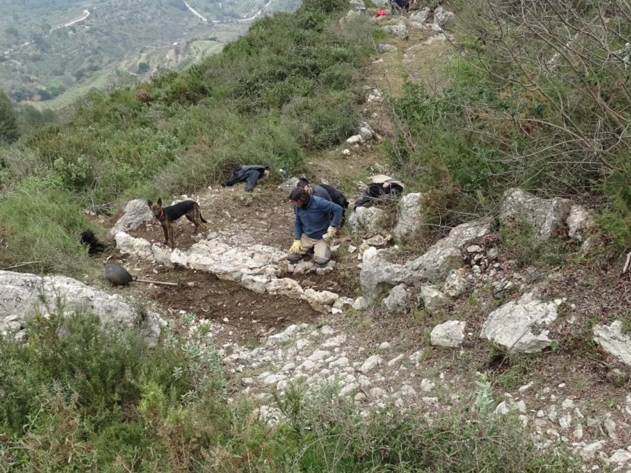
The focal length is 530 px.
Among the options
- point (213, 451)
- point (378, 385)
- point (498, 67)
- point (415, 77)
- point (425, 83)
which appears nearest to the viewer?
point (213, 451)

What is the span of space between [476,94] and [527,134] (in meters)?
1.46

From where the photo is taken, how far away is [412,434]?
268 centimetres

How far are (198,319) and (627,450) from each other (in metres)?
3.62

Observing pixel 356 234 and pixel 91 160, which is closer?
pixel 356 234

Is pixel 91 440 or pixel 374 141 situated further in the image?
pixel 374 141

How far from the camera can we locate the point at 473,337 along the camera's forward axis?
12.7 ft

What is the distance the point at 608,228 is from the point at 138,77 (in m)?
44.8

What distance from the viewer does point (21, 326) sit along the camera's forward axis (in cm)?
416

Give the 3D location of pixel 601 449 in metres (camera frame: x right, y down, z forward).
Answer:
(1.53, 1.14, 2.90)

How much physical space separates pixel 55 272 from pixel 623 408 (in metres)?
5.03

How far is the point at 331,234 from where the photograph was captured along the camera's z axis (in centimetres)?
613

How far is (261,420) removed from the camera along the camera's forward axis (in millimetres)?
3020

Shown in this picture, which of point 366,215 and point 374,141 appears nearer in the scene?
point 366,215

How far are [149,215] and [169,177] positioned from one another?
122 centimetres

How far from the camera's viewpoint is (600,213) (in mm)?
4088

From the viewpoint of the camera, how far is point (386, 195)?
245 inches

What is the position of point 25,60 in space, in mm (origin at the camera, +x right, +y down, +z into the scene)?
(-39402, -23949, 70164)

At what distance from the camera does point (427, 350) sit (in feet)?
12.9

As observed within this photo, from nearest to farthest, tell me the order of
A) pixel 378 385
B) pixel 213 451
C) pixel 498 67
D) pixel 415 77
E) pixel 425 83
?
pixel 213 451, pixel 378 385, pixel 498 67, pixel 425 83, pixel 415 77

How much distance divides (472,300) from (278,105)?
7819 mm

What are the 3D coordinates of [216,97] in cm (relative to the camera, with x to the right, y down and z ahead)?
(-231, -325, 1222)

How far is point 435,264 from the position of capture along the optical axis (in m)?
4.63
